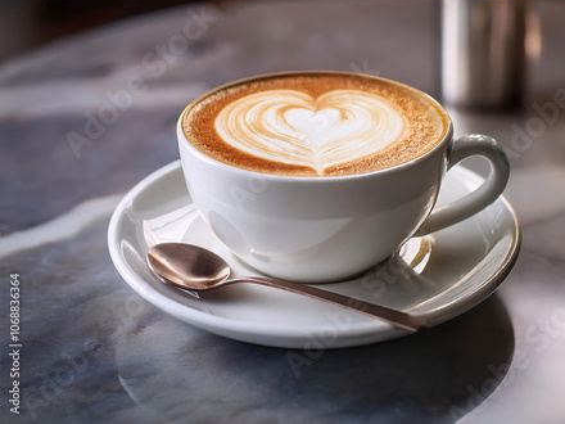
The metal spoon — depth? Answer: about 45.3 cm
The white saucer — depth? Answer: about 43.1 cm
The lit candle near [484, 27] — depth? Answer: about 61.2 cm
The cup rim near [338, 177] — depth? Answer: about 42.8 cm
The white ceramic cup — depth? Answer: about 43.2 cm
